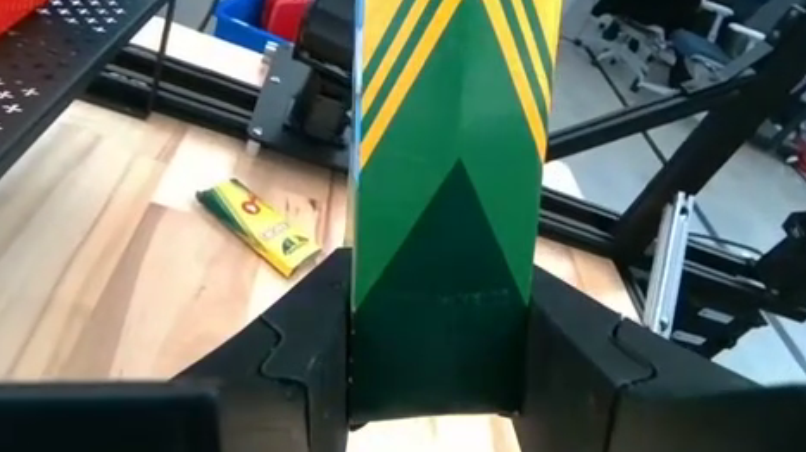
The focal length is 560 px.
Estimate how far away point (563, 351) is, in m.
0.070
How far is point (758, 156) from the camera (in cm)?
397.9
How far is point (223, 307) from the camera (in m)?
0.378
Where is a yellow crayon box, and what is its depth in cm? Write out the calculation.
Position in the image: (447, 125)
Opposite edges: (357, 134), (546, 144)
Apparent span = √((546 - 357)² + (144 - 134)²) = 189 px
Actual span ≈ 2.7 cm
Depth = focal length × actual span / apparent span = 560 × 2.7 / 189 = 8.0 cm
